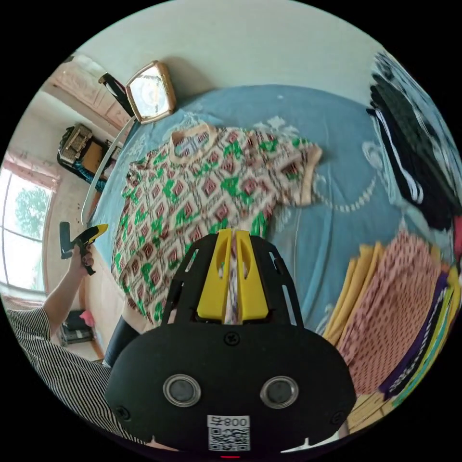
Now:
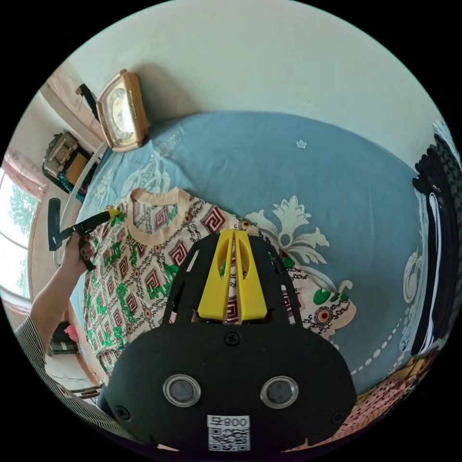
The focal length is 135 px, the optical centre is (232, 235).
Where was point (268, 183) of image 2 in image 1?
[265, 112]
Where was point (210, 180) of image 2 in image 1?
[231, 116]
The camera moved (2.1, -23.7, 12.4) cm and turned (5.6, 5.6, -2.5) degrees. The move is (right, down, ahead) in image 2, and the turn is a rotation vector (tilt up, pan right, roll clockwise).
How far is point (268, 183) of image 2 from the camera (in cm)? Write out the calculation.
Match in image 1: (265, 112)
Lens distortion: too large to triangulate
Depth ≈ 21.2 cm
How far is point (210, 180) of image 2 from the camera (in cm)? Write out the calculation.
Match in image 1: (231, 116)
Lens distortion: too large to triangulate
Depth ≈ 24.1 cm
